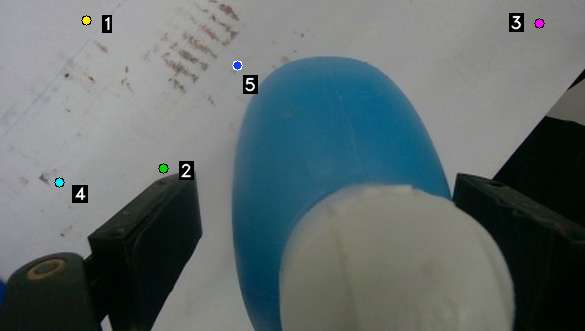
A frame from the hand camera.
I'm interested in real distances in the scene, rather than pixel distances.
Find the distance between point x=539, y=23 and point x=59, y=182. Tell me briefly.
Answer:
Somewhere around 15.3 inches.
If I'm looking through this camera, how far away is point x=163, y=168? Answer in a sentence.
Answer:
It's roughly 8.7 inches from the lens.
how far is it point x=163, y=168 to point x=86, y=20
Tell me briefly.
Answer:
Roughly 4.7 inches.
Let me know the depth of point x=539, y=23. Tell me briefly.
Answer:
9.4 inches.
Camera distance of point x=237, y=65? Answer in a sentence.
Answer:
The camera is 8.8 inches from point x=237, y=65.
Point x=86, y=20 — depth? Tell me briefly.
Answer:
Close to 8.4 inches.
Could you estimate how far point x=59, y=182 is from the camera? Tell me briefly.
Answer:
About 8.5 inches from the camera.
